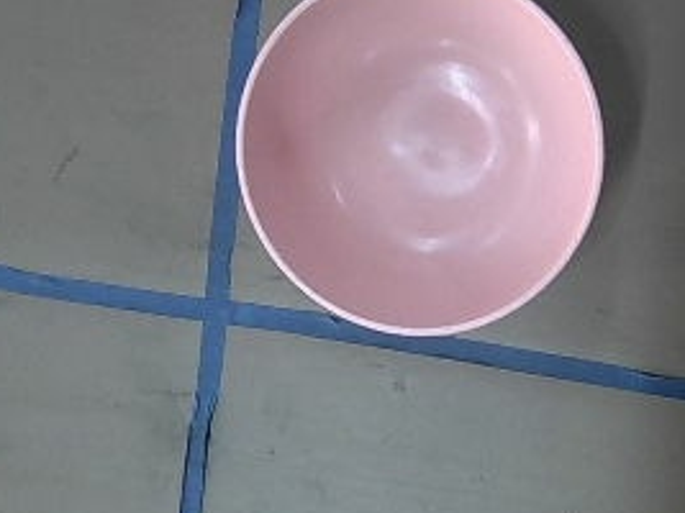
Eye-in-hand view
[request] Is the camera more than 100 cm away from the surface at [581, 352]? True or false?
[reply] false
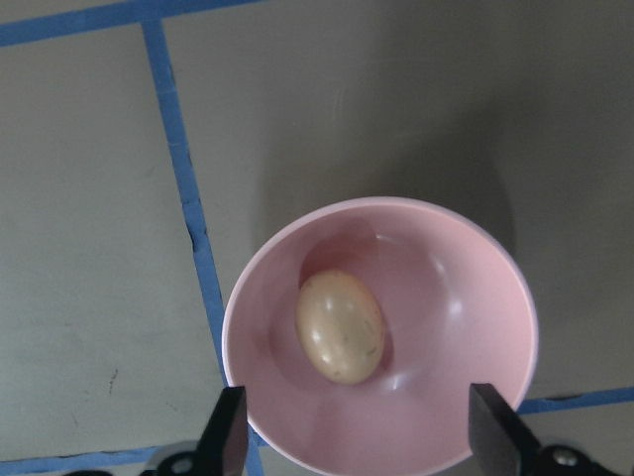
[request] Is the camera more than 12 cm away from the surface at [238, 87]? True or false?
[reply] true
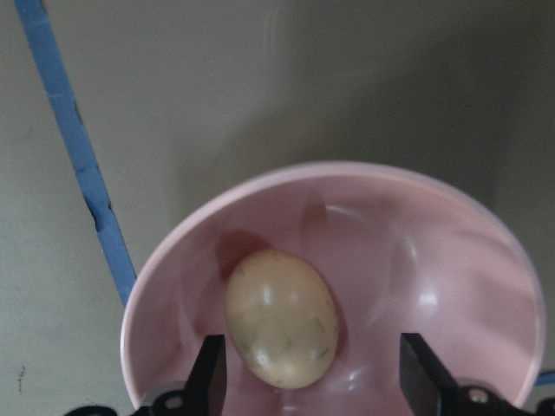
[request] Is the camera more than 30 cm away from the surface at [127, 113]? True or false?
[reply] false
